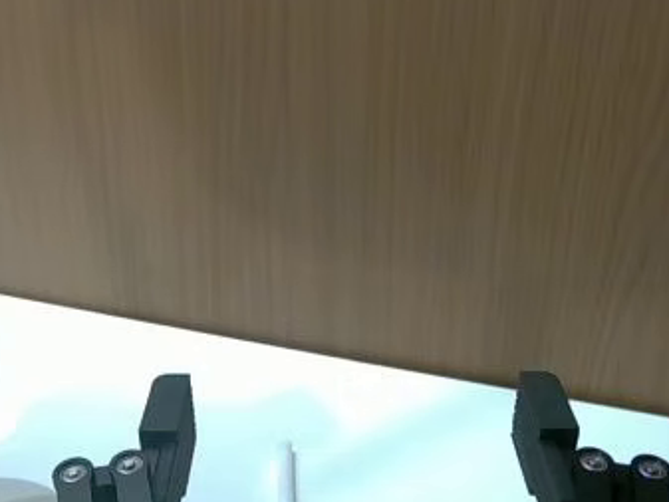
camera range to the point at (521, 120) (cm)	39.2
distance from camera to the straw located at (286, 493) (cm)	36.9
camera-to-point at (517, 256) distance (cm)	42.3
spatial distance the point at (521, 120) to the straw located at (286, 493) (cm)	21.5
